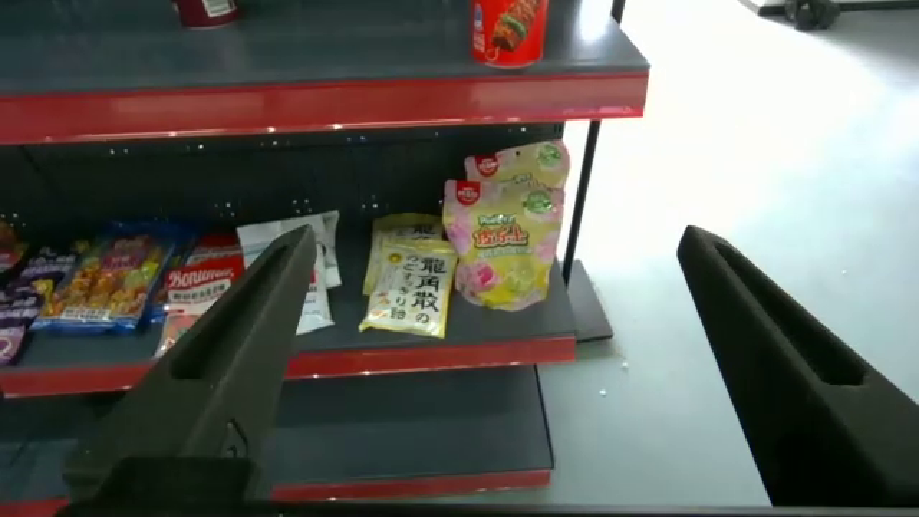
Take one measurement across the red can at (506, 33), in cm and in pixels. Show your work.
Actual size ≈ 6.0 cm
Edge pixels: (473, 33), (543, 33)
Size in pixels = 543 - 473 = 70 px
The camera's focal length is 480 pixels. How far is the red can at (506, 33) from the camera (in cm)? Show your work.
Distance from the camera = focal length * actual size / size in pixels = 480 * 6.0 / 70 = 41.1 cm
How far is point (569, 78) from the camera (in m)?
0.42
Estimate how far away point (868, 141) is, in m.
2.06
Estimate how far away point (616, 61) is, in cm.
42.3
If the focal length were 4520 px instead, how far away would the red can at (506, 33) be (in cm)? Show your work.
Distance from the camera = focal length * actual size / size in pixels = 4520 * 6.0 / 70 = 387.4 cm
